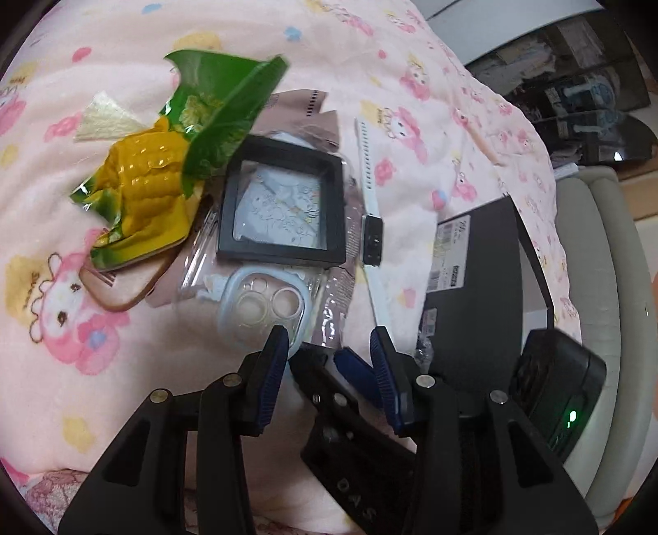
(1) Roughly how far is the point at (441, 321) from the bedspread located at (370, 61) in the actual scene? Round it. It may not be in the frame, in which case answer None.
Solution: 30cm
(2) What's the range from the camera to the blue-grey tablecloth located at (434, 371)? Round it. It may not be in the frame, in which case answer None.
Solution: None
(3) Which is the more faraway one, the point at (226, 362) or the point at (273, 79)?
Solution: The point at (226, 362)
